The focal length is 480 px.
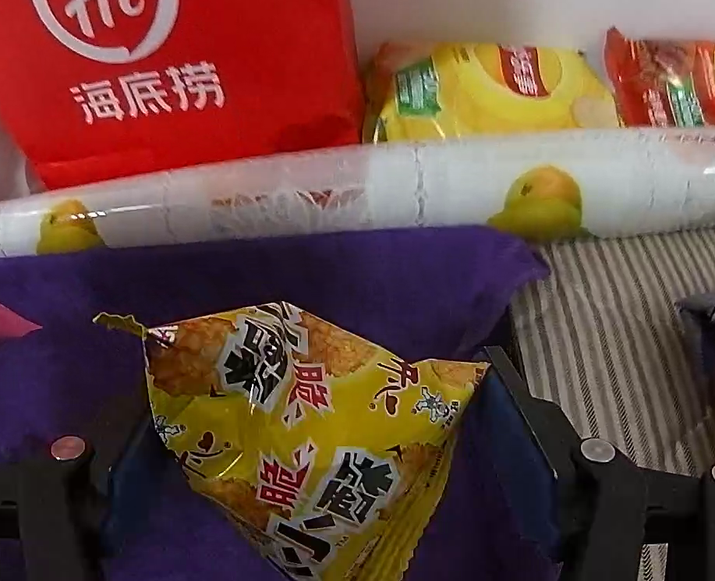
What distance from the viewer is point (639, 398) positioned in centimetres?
19.8

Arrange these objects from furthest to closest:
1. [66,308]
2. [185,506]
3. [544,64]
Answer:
[544,64], [66,308], [185,506]

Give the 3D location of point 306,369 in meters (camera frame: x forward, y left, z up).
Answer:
(0.090, 0.010, -0.015)

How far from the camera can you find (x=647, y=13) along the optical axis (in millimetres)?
281

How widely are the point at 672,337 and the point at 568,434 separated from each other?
180 millimetres

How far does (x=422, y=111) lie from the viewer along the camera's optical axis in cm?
26.1

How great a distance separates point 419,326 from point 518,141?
10.1 centimetres

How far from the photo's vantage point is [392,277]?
218 millimetres

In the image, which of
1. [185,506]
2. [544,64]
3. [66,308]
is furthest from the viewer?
[544,64]

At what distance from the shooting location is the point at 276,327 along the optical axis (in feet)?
0.304

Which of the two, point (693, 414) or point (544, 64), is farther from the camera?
point (544, 64)

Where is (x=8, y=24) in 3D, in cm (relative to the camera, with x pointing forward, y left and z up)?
(17.8, 18.7, 13.6)

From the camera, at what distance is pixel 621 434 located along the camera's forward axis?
190mm

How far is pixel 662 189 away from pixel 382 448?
0.211 m

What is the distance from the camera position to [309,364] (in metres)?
0.092

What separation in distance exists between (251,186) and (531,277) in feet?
0.433

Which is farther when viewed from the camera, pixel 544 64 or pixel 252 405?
pixel 544 64

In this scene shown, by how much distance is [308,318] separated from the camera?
0.325ft

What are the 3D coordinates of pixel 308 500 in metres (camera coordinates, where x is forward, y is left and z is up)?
(0.083, 0.009, -0.039)

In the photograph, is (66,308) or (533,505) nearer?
(533,505)

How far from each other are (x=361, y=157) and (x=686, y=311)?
7.23 inches

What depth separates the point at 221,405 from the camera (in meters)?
0.082

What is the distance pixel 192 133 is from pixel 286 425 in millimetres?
211
